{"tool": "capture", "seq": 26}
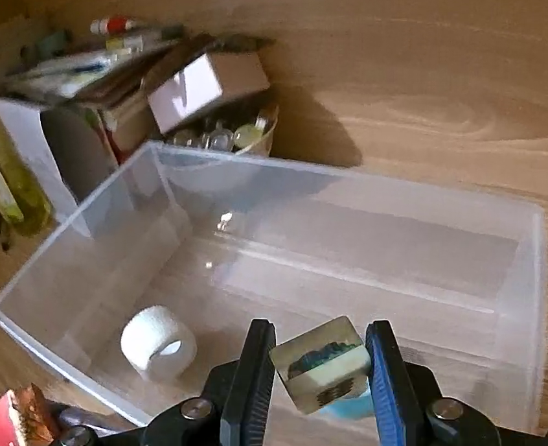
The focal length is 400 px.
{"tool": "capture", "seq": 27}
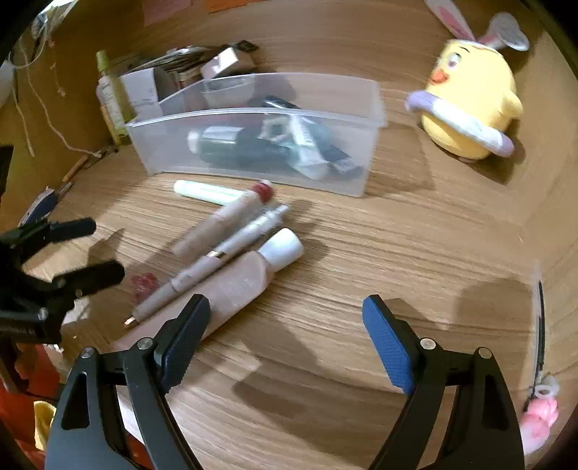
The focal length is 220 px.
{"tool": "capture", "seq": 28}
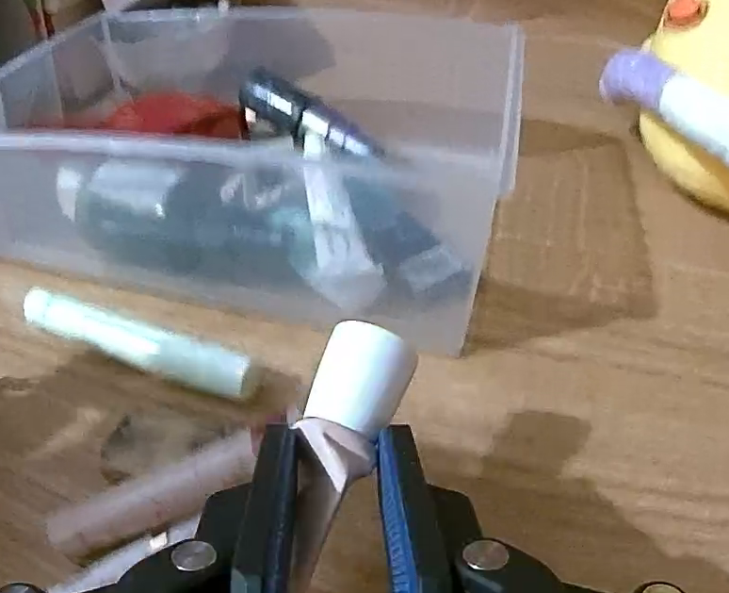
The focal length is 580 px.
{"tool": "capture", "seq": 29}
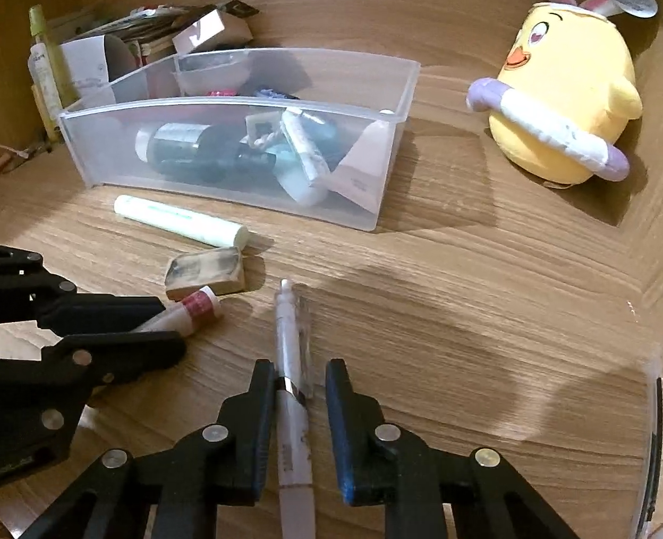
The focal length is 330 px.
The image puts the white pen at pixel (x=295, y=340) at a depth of 0.128 meters.
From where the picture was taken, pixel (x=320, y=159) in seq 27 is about 0.167 meters away.
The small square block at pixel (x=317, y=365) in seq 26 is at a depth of 0.109 meters.
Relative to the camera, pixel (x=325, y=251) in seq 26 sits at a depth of 0.265 meters.
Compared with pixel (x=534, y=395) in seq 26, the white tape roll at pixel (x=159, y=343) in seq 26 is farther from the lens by 0.089 meters.
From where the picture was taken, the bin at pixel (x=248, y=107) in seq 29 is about 0.149 meters away.
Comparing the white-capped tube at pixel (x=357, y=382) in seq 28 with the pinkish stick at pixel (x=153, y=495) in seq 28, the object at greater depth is the pinkish stick.
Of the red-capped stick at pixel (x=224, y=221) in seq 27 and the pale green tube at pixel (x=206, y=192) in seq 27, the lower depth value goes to the red-capped stick.
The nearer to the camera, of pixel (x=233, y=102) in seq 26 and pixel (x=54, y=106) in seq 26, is pixel (x=54, y=106) in seq 26.
